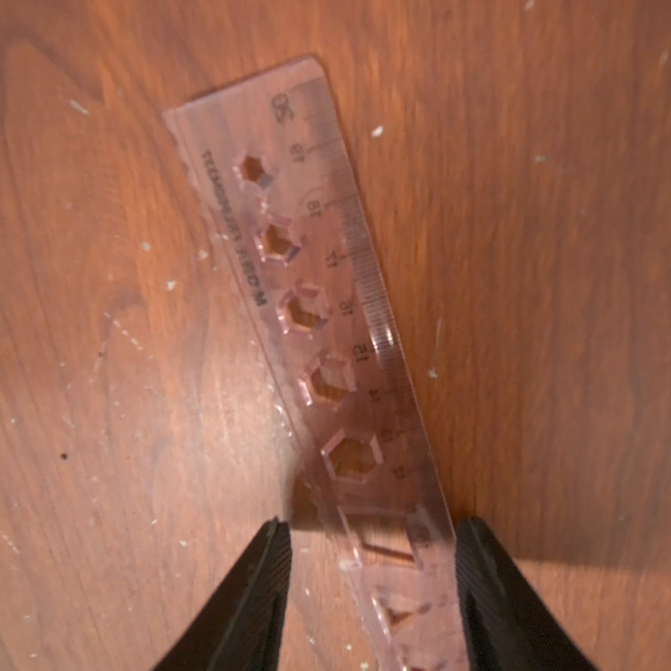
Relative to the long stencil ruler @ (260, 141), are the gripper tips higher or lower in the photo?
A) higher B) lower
B

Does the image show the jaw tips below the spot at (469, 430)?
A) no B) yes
B

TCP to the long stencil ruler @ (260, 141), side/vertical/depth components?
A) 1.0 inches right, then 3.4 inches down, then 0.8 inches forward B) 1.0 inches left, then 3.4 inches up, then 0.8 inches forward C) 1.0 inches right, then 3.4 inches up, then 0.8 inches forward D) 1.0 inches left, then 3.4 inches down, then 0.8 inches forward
B

